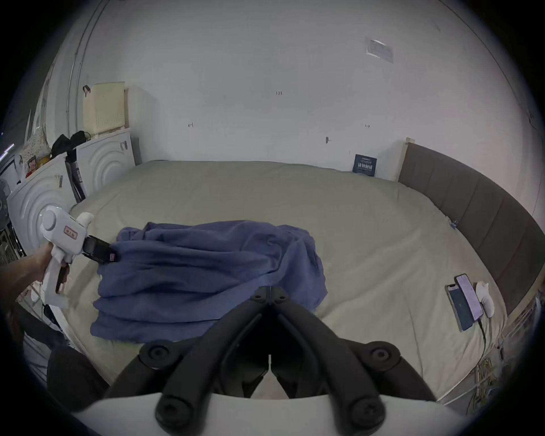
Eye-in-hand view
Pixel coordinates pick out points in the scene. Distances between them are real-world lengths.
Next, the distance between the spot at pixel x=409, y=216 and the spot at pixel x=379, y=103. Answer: Approximately 814 millimetres.
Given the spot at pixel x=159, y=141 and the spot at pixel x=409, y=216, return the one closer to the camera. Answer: The spot at pixel x=409, y=216 is in front.
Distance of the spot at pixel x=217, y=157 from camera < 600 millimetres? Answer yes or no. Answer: No
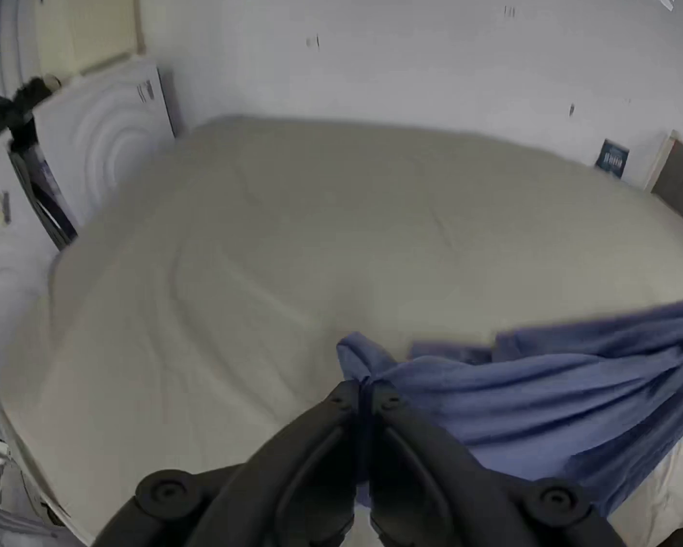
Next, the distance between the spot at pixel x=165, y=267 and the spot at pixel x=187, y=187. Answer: Approximately 247 millimetres.
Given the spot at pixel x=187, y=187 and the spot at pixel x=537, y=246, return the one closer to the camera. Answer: The spot at pixel x=537, y=246 is in front.
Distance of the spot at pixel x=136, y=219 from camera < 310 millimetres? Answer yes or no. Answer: No
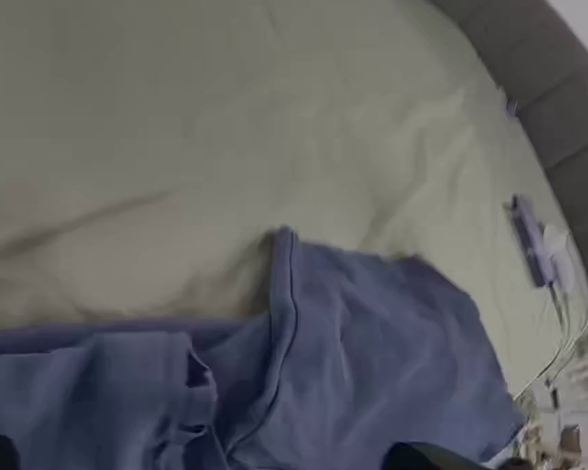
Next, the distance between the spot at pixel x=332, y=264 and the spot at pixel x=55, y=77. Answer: Approximately 200 millimetres.
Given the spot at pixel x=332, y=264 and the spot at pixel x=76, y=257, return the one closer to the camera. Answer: The spot at pixel x=76, y=257 is in front.
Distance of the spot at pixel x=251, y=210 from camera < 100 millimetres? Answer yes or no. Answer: No
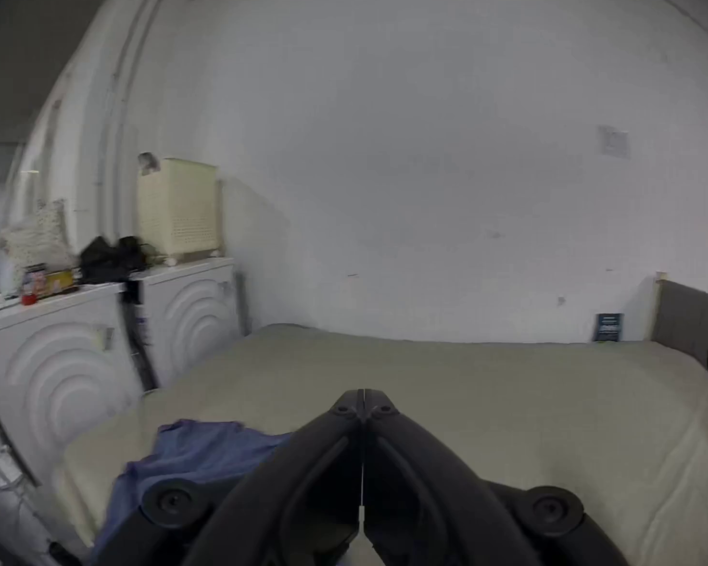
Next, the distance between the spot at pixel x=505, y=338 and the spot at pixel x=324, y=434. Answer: Approximately 1229 millimetres.
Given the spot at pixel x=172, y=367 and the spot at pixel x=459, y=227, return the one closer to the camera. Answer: The spot at pixel x=172, y=367 is in front.
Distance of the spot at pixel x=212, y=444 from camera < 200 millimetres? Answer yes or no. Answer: No
